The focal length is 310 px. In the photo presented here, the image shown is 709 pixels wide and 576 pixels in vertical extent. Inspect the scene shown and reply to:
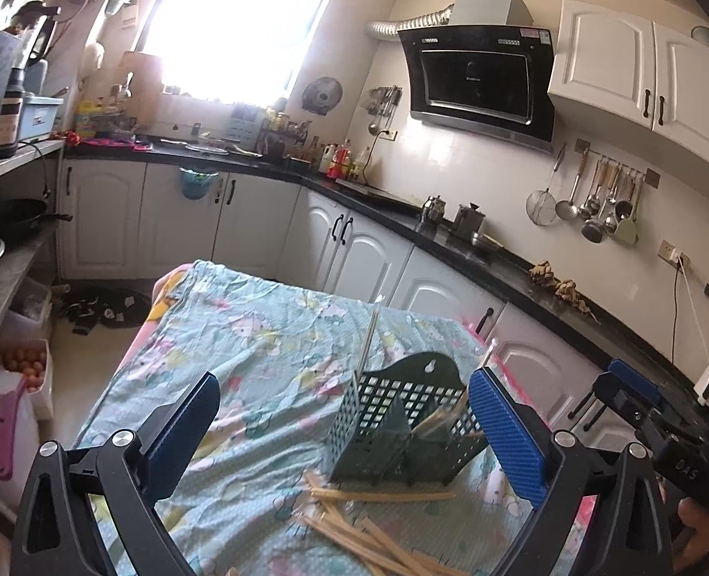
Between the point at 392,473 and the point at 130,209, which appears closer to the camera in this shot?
the point at 392,473

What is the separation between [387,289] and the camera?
3.792ft

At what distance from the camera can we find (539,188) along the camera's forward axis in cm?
116.6

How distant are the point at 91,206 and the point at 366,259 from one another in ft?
4.120

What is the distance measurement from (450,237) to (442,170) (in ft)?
1.920

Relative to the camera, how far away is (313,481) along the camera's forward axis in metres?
0.295

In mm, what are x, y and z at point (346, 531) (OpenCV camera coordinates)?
(-5, 251, 243)

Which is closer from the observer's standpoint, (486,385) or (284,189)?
(486,385)

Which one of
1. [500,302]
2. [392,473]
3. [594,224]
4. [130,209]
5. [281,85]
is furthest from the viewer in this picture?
[281,85]

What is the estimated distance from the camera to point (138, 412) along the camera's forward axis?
0.274 m

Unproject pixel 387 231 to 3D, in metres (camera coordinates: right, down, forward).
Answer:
(0.127, -0.213, 1.145)

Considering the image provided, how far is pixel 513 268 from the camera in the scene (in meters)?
1.129

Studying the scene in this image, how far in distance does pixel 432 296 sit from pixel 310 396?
0.675 m

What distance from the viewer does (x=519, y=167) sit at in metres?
1.227

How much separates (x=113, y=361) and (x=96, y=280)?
493mm

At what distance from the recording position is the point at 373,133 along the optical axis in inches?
75.84

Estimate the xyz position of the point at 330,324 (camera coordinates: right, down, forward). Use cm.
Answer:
(-4.8, 7.4, 61.9)

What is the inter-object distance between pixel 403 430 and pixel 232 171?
1.379 meters

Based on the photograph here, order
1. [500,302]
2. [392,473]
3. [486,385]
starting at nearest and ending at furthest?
[486,385] < [392,473] < [500,302]

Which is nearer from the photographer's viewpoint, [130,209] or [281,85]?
[130,209]

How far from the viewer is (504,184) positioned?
1.298 m

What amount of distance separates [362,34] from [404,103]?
2.540 feet

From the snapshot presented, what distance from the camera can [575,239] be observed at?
1.059 m
